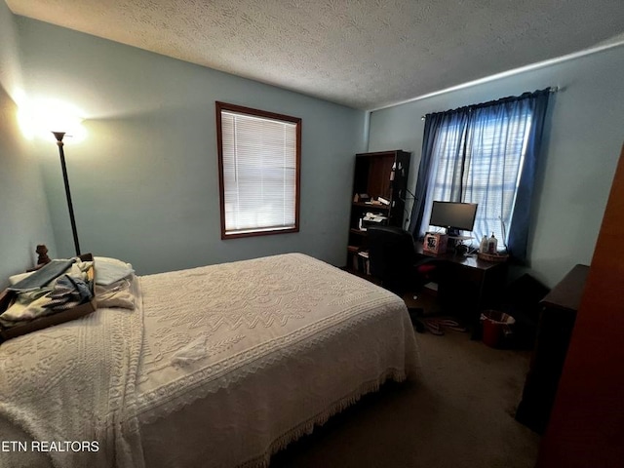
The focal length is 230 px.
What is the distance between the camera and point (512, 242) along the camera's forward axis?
2426 millimetres

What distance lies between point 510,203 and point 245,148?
9.85 ft

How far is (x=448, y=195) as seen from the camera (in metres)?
2.92

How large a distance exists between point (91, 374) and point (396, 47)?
2.73 meters

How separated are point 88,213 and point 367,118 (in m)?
3.75

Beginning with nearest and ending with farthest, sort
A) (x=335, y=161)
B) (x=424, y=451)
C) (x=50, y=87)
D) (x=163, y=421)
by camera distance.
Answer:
(x=163, y=421) < (x=424, y=451) < (x=50, y=87) < (x=335, y=161)

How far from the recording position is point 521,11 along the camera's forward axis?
4.94ft

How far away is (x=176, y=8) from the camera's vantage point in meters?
1.57

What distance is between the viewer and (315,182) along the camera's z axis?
3.44 meters

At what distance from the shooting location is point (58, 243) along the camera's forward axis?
2.03 meters

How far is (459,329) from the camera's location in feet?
7.97

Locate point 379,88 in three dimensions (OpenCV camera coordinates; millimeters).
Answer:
(810, -1743, 2793)

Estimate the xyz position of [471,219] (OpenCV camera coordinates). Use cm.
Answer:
(173, -15, 254)

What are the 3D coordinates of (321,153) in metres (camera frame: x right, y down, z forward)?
(0.14, -1.17, 3.41)

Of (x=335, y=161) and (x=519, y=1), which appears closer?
(x=519, y=1)

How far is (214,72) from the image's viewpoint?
2.46 metres

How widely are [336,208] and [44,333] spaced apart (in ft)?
10.8

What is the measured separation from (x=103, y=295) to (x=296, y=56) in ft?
7.67

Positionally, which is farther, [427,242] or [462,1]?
[427,242]

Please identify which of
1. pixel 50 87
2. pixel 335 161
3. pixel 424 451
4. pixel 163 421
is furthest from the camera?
pixel 335 161

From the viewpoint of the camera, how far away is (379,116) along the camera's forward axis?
365cm

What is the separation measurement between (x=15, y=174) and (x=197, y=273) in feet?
4.00
